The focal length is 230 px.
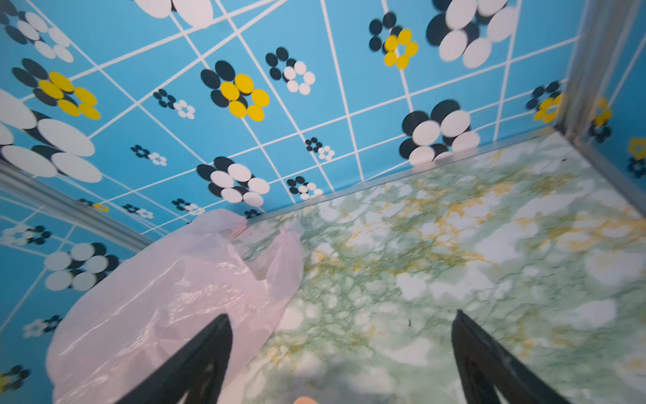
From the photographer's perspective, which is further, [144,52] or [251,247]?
[251,247]

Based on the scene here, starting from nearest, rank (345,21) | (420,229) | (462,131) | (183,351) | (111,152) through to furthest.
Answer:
(183,351)
(345,21)
(420,229)
(462,131)
(111,152)

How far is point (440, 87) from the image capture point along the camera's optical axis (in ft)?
1.323

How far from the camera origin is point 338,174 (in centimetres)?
55.2

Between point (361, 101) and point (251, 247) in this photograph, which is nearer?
point (361, 101)

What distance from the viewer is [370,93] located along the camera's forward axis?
413mm

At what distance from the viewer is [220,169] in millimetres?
552

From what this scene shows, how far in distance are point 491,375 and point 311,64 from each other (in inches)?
16.52

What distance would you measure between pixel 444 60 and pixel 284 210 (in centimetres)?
47.3

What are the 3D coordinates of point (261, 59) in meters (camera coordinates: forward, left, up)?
(0.378, 0.134, 0.216)

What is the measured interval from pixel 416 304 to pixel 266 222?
0.413 metres

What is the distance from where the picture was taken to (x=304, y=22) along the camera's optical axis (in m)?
0.341

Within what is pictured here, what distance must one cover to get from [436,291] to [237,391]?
1.189ft

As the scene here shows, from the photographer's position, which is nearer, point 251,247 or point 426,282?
point 426,282

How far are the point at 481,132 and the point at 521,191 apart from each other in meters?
0.144

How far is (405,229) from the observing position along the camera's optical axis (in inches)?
16.63

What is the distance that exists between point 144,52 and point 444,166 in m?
0.575

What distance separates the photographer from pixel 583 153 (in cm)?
40.7

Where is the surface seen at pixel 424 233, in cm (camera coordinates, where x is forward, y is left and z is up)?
(40.2, -14.8, -6.2)

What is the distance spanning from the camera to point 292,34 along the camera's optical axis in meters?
0.352

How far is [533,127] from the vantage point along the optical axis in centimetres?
45.1

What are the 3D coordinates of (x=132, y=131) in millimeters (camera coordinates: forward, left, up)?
(480, 447, 131)

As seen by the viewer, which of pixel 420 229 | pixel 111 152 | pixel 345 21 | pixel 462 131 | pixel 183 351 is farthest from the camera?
pixel 111 152
